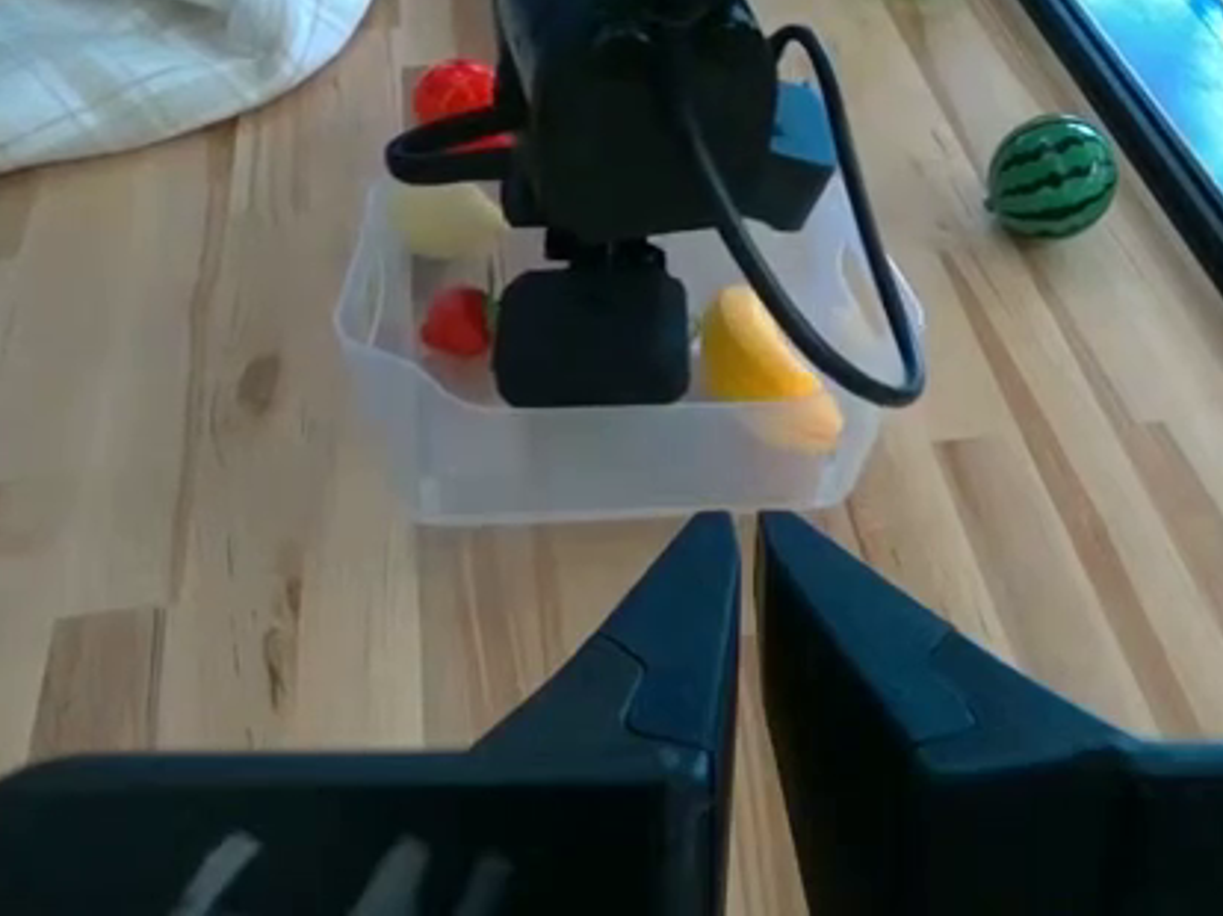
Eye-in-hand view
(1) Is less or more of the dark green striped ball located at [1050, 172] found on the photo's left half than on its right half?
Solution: less
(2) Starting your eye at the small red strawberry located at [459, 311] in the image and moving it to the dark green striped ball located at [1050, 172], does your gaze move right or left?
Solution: right
